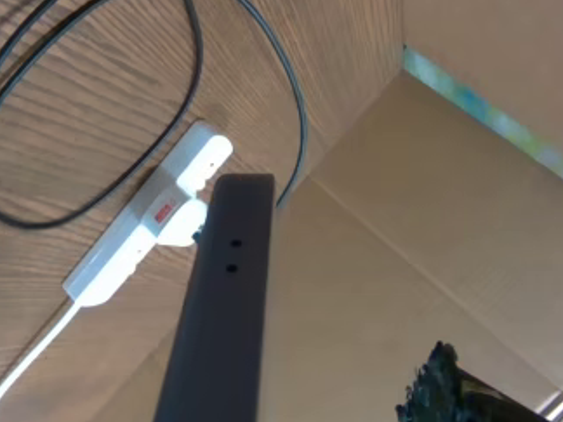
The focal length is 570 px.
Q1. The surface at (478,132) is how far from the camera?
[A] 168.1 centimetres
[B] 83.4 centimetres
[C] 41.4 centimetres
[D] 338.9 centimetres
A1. [B] 83.4 centimetres

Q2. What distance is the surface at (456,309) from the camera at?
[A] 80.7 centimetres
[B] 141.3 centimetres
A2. [A] 80.7 centimetres

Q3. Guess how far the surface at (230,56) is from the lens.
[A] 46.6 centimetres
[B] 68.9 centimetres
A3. [A] 46.6 centimetres

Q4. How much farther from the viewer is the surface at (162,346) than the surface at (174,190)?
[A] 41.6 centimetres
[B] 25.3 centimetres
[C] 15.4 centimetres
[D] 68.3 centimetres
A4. [A] 41.6 centimetres

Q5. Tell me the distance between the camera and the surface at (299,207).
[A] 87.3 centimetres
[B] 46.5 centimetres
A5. [A] 87.3 centimetres

